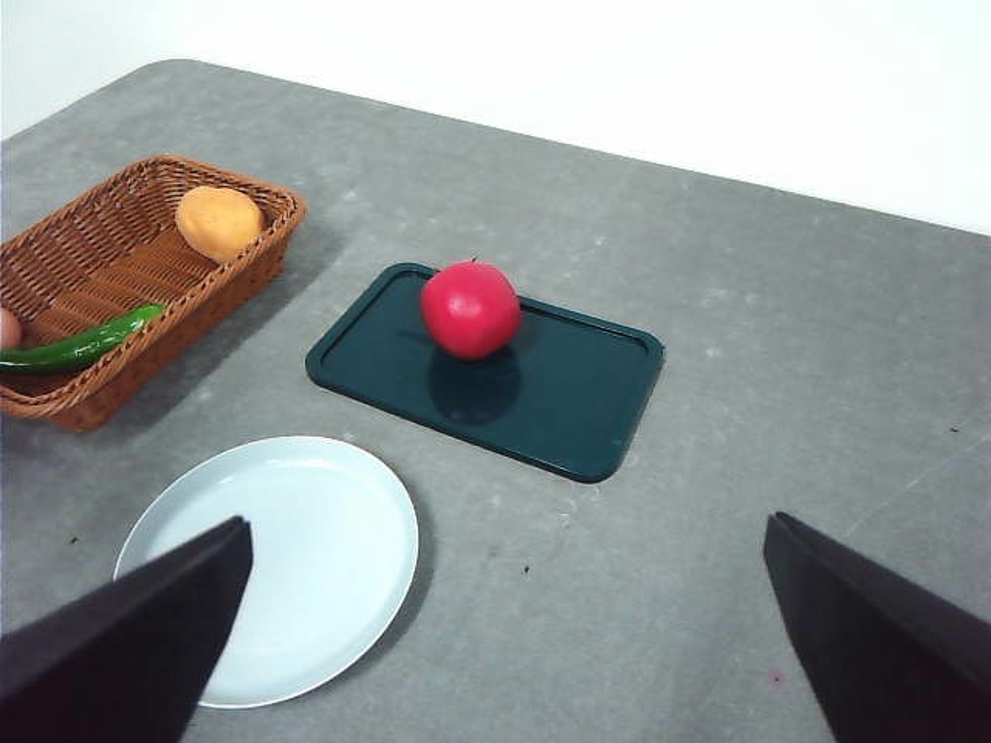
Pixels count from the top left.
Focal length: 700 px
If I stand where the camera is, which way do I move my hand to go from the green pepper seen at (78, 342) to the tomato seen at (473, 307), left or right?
right
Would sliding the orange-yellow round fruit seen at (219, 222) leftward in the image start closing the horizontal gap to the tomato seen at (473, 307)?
no
